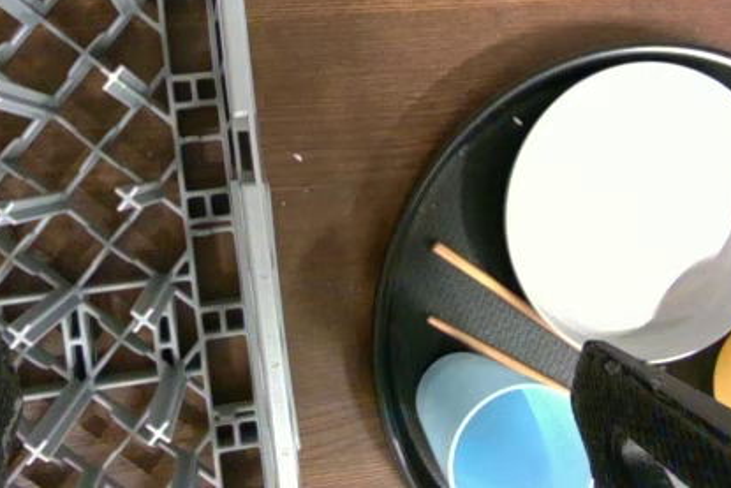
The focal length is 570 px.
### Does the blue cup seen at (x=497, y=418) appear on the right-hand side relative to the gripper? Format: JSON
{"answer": true}

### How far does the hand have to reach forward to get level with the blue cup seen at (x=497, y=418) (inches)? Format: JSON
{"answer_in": 6.2}

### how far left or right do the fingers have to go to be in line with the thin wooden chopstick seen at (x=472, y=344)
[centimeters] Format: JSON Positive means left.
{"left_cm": -10.7}

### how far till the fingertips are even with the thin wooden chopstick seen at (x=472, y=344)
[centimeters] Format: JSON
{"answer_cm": 20.2}

